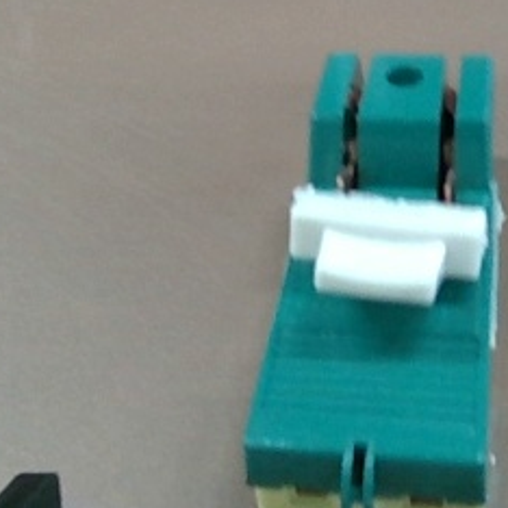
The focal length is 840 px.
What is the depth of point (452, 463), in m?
0.14
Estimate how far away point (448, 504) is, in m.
0.15
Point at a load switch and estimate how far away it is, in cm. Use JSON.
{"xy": [385, 328], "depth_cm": 16.5}
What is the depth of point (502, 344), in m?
0.20
